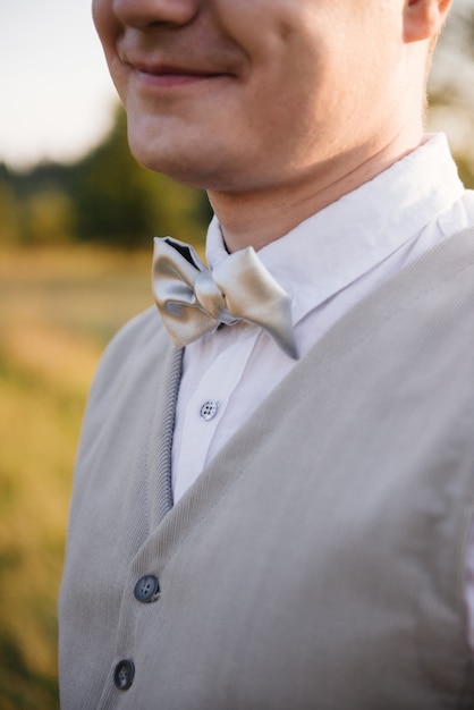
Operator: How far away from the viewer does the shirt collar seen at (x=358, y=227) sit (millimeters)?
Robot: 675 millimeters.
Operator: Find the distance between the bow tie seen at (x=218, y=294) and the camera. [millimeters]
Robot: 707 millimeters.
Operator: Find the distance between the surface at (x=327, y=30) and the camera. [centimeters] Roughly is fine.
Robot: 64 centimeters.
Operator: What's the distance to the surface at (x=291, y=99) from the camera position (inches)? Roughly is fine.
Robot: 26 inches.
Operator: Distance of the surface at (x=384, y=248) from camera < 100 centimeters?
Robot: Yes.
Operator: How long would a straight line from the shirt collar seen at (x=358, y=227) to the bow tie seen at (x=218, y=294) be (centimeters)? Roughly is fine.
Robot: 9 centimeters.
